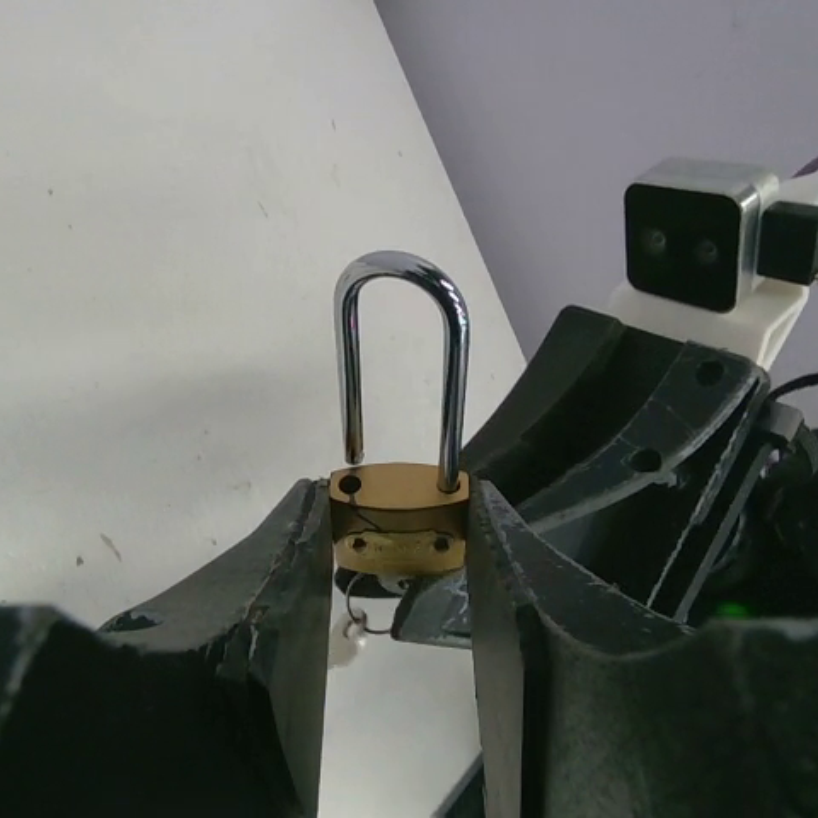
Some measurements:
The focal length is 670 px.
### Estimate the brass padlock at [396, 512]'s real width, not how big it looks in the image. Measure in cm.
about 2.4 centimeters

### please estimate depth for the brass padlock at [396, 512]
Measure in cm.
about 13.5 centimeters

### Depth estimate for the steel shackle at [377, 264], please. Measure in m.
about 0.115 meters

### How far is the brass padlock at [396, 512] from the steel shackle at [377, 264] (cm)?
about 5.0 centimeters

